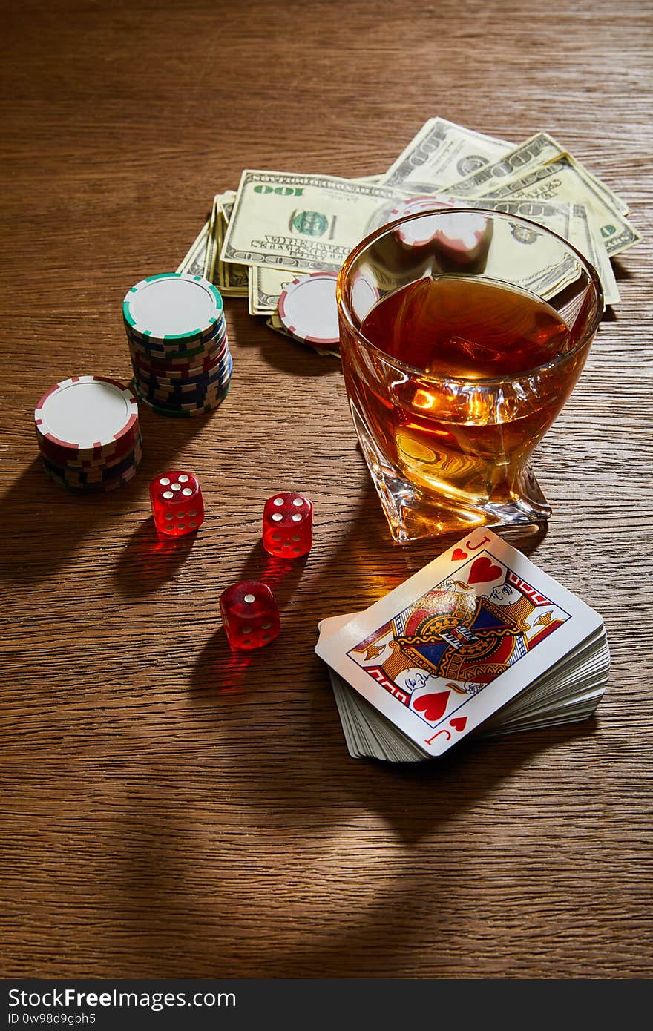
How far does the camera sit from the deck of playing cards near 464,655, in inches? About 20.9 in
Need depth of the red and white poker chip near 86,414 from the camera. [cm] About 59.1 cm
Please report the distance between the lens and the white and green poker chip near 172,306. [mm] About 609 mm
